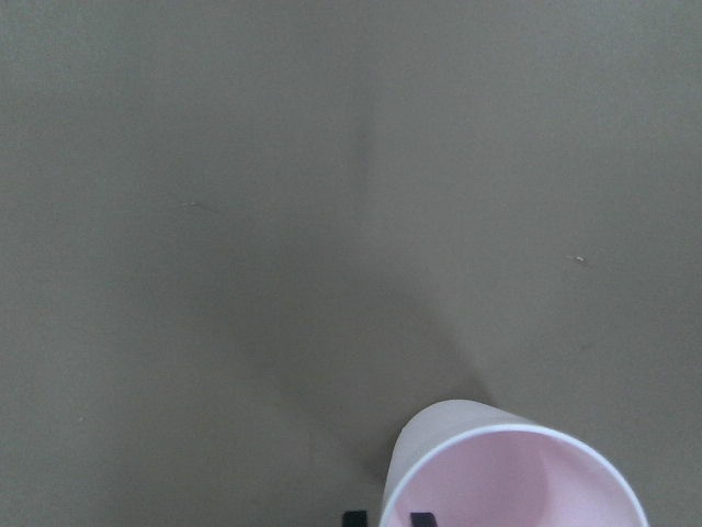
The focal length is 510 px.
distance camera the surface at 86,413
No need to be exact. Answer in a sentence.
That's 22 cm.
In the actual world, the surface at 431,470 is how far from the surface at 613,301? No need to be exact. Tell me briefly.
Estimated: 11 cm.
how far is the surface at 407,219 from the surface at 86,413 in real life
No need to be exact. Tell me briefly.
roughly 16 cm
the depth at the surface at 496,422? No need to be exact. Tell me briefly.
Maybe 20 cm.
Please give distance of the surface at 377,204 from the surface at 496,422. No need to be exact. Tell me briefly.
About 10 cm, straight-line.
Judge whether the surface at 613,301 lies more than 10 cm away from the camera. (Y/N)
Y
